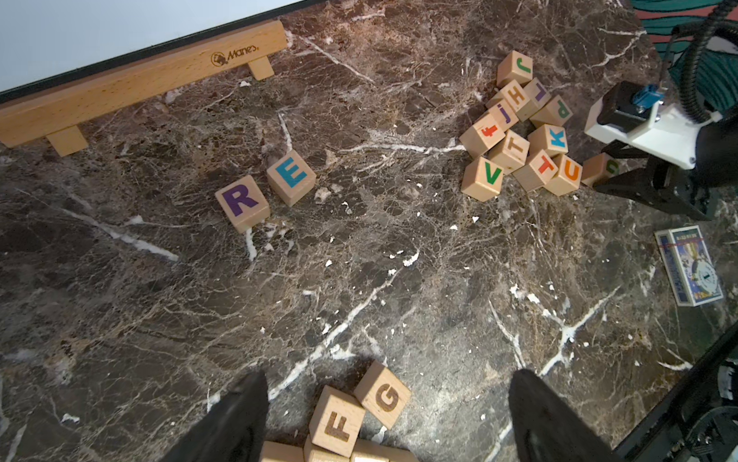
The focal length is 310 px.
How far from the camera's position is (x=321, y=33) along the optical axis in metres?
0.32

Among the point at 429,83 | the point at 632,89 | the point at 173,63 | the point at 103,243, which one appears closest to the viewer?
the point at 173,63

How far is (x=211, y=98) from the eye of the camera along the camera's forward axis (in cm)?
27.7

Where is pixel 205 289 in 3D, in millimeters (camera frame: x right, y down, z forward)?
(-127, 42, 251)

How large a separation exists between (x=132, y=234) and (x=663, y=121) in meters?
0.46

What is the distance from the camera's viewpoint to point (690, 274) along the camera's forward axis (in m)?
0.37

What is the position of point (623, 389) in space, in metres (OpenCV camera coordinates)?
(0.280, 0.162, 0.333)

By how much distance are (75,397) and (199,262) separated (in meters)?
0.11

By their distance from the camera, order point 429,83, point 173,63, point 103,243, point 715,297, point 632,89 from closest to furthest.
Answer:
point 173,63 → point 103,243 → point 632,89 → point 429,83 → point 715,297

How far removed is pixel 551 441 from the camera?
0.07 metres

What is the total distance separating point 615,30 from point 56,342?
751mm

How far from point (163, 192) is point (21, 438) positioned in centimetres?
16.5

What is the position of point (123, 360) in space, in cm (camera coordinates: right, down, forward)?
(-17.2, 8.4, 23.0)

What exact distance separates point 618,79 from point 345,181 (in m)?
0.46

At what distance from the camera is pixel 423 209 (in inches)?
12.27

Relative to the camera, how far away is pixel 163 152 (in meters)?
0.26

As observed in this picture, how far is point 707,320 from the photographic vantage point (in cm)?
38.5

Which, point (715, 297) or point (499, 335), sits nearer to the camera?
point (499, 335)

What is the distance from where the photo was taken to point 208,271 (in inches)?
9.97

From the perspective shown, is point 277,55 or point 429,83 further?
point 429,83

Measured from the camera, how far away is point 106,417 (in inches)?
8.79

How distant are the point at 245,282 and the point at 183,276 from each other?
4.5 centimetres
